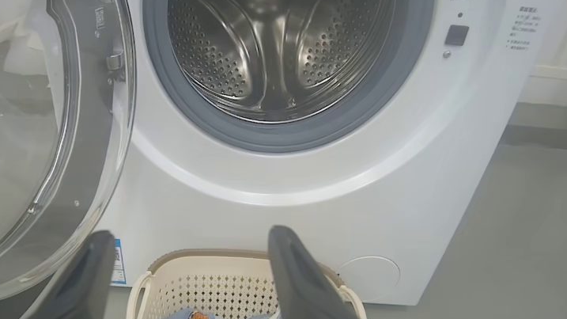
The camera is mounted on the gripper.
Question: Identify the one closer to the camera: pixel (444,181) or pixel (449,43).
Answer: It's pixel (449,43).

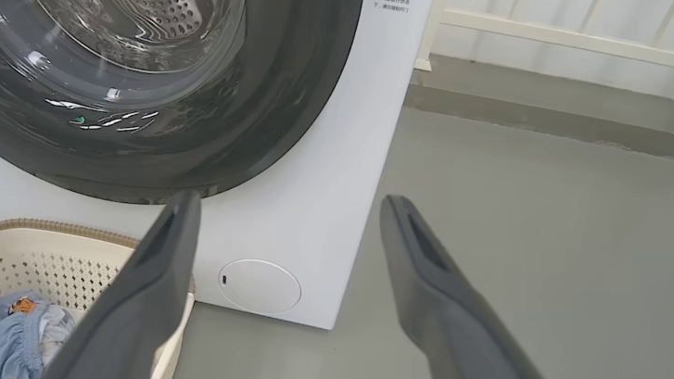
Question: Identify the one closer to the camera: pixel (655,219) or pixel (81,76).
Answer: It's pixel (81,76).

